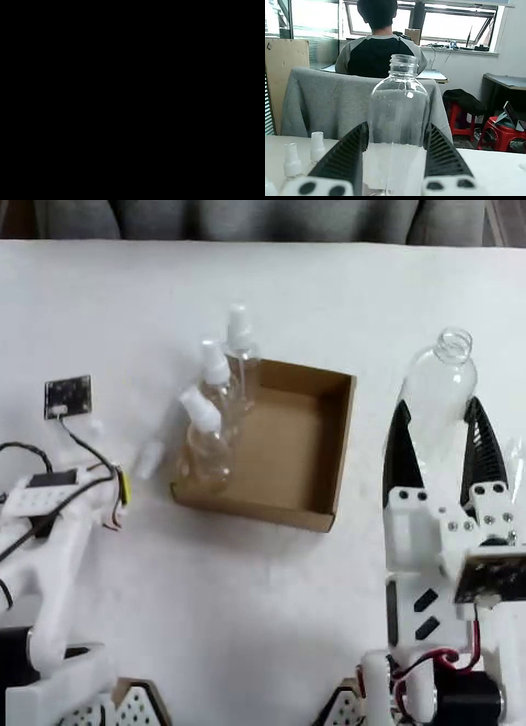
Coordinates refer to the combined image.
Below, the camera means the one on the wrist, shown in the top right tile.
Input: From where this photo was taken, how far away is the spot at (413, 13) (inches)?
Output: 92.5 inches
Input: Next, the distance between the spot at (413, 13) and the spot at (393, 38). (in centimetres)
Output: 168.3 centimetres
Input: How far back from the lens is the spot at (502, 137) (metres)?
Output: 1.637 metres
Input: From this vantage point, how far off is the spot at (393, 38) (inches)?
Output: 34.6 inches
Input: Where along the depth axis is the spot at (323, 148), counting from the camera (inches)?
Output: 12.6 inches
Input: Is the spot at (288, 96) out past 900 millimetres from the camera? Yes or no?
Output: No
